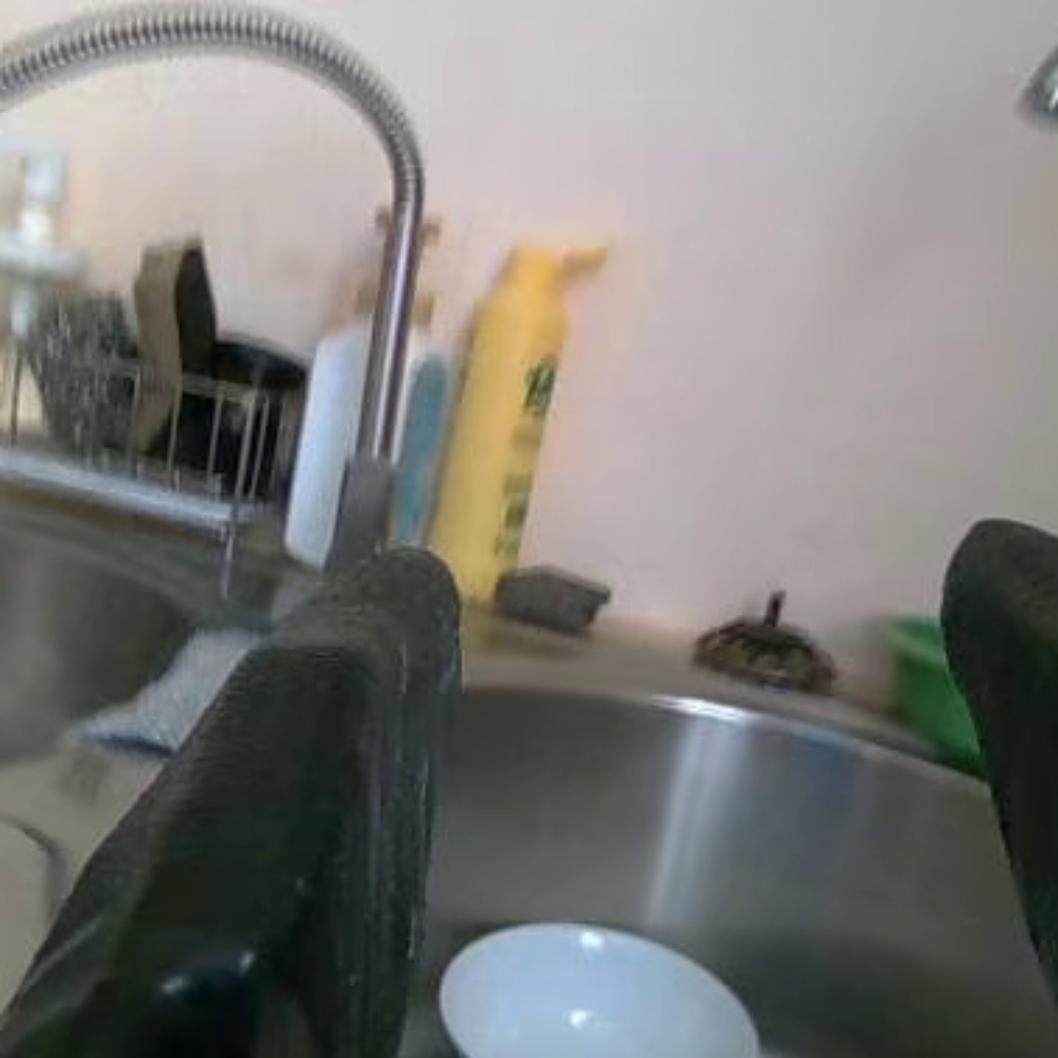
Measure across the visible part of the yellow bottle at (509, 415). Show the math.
True size ≈ 4.5 cm
Edge pixels: (460, 402), (541, 425)
Size in pixels = sqrt((541 - 460)^2 + (425 - 402)^2) = 84 px
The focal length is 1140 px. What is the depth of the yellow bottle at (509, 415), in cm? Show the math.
Distance = focal length * true size / size in pixels = 1140 * 4.5 / 84 = 61.1 cm
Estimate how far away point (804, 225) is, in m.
0.62
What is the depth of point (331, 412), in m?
0.59
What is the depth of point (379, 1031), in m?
0.07
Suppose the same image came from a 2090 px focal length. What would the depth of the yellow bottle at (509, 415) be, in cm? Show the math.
Distance = focal length * true size / size in pixels = 2090 * 4.5 / 84 = 112.0 cm
